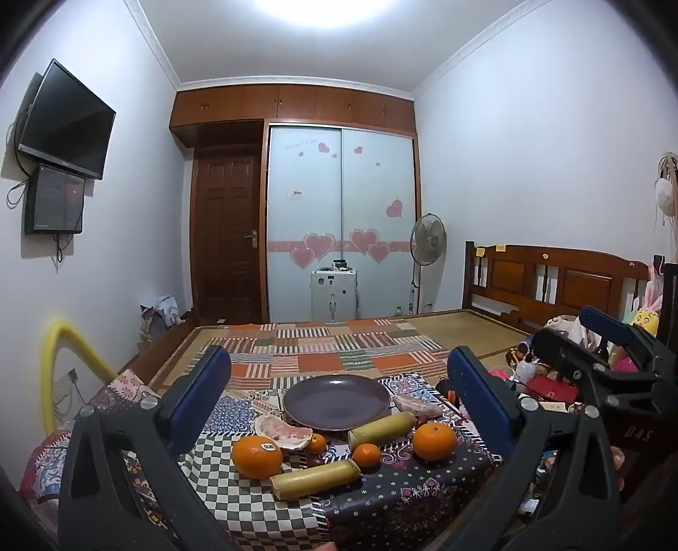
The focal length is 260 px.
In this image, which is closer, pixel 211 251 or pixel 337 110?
pixel 337 110

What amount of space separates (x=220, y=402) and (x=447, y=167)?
228.8 centimetres

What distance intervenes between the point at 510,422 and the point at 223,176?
3.168m

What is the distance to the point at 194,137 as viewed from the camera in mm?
2236

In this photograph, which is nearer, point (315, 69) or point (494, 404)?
point (494, 404)

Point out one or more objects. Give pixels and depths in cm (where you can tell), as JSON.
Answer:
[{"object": "wardrobe", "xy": [339, 221], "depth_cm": 238.5}, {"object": "small table", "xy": [403, 499]}, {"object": "patchwork quilt", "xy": [331, 347], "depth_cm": 120.2}, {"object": "empty purple plate", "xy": [336, 401], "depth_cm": 45.2}]

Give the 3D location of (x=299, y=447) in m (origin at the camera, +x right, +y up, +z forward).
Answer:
(-0.055, -0.235, 0.292)

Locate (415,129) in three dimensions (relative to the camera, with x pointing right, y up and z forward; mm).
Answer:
(807, 1547, 2427)

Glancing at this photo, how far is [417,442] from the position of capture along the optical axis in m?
0.294

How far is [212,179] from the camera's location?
2628 millimetres

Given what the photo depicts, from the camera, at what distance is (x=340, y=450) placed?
1.060 ft

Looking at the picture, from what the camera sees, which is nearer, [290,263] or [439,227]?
[439,227]

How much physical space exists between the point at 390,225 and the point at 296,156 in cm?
112.0

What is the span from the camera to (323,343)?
125.4 centimetres

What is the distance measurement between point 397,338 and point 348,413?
95.0cm

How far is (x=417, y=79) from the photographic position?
2.035 m

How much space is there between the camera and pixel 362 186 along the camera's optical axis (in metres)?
2.389

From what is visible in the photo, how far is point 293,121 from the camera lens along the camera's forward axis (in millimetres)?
2146
